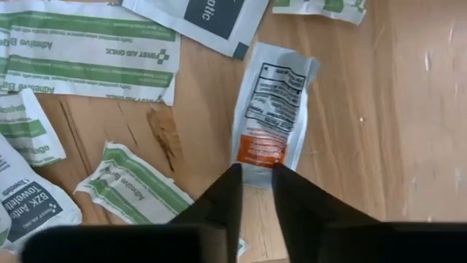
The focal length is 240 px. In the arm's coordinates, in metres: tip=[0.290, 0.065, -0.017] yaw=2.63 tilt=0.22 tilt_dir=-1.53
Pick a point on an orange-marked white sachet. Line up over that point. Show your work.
Orange-marked white sachet: pixel (271, 109)
Where the gripper would land: (260, 171)
Error right in the picture ≈ 0.003 m
Error up in the picture ≈ 0.029 m
Picture right, in the arm's axes = (cos(yaw), sin(yaw)) = (cos(2.63), sin(2.63)) = (-0.872, 0.490)
Picture up, in the arm's axes = (-sin(yaw), cos(yaw)) = (-0.490, -0.872)
Move = error right × picture right + error up × picture up = 0.003 × (-0.872, 0.490) + 0.029 × (-0.490, -0.872) = (-0.017, -0.024) m
New position = tip + move = (0.290, 0.065) + (-0.017, -0.024) = (0.273, 0.041) m
Length of the move = √((-0.017)² + (-0.024)²) = 0.029 m
Lined up before the move (within 0.02 m)? 0.029 ≥ 0.02, so no
